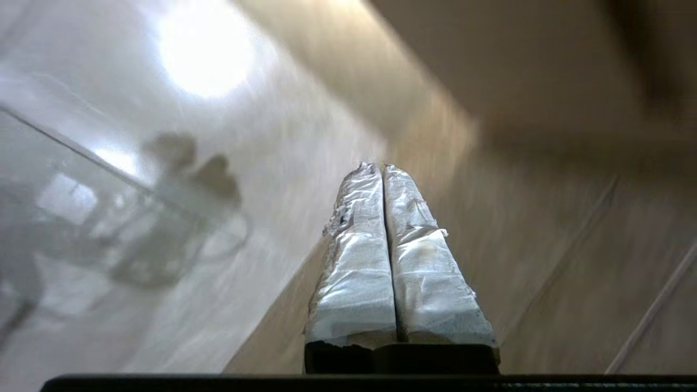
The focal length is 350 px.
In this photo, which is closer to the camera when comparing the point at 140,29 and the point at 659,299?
the point at 659,299

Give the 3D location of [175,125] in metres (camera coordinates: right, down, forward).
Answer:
(-0.292, -0.121, 0.585)

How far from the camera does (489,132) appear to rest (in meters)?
0.540

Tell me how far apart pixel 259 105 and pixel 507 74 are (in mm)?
415

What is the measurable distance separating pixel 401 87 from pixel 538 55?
0.419 meters

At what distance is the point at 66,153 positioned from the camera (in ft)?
1.758

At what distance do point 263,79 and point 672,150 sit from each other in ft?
1.870

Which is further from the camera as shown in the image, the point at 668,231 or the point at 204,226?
the point at 204,226

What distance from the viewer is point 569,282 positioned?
34.3cm

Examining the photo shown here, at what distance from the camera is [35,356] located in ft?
2.026

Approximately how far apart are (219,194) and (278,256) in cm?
17.9

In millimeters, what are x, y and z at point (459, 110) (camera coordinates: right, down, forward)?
(179, -142, 569)

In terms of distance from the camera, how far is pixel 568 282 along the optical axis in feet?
1.127

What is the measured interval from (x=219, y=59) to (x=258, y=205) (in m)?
0.269

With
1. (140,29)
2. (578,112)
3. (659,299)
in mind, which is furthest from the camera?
(140,29)

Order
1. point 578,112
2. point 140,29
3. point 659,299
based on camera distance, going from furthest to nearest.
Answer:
point 140,29 → point 578,112 → point 659,299

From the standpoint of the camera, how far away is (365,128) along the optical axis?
0.733 meters

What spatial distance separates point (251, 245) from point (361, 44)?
1.474ft

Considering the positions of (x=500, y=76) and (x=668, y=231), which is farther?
(x=500, y=76)

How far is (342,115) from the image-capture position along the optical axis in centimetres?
70.3

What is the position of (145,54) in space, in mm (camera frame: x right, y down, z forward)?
(-316, -223, 540)

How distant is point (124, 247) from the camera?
61.2cm

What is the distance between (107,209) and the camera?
0.583m
